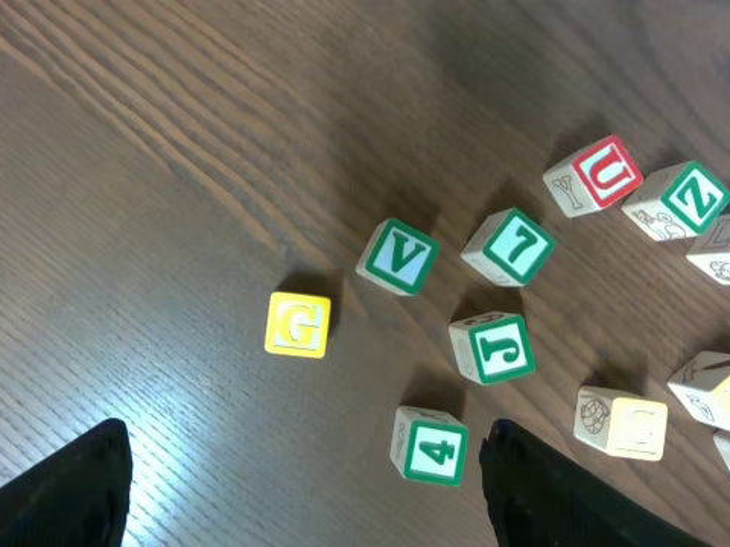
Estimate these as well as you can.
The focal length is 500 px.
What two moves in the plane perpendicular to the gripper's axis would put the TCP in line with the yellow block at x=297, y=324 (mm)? left: 2 mm / down: 58 mm
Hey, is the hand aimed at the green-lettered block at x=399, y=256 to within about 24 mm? no
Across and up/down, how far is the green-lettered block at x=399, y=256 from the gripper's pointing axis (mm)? right: 49 mm / down: 29 mm
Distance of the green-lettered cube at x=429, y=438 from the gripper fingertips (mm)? 173 mm
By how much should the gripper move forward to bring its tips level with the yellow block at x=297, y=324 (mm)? 139 mm
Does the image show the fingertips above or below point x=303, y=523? above
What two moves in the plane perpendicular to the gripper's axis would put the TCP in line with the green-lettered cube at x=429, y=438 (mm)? right: 64 mm / down: 111 mm
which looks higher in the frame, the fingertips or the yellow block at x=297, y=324 the yellow block at x=297, y=324
